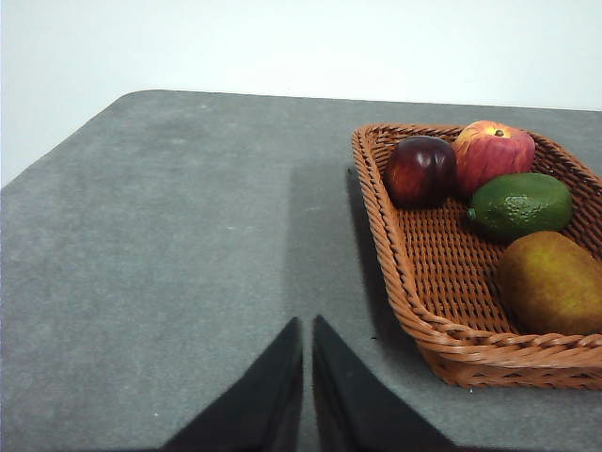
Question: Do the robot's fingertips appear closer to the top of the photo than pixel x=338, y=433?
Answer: yes

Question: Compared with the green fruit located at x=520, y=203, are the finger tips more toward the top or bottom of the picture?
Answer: bottom

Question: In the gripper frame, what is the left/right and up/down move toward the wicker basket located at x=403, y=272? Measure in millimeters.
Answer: 51 millimeters right, 33 millimeters down

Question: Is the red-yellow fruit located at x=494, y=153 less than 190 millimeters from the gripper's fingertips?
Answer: no

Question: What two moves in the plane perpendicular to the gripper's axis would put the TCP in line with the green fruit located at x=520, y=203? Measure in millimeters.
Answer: 159 millimeters right, 26 millimeters down

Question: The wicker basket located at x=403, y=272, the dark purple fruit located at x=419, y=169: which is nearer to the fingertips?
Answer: the wicker basket

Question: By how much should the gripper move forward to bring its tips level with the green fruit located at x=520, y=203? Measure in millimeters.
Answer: around 204 millimeters

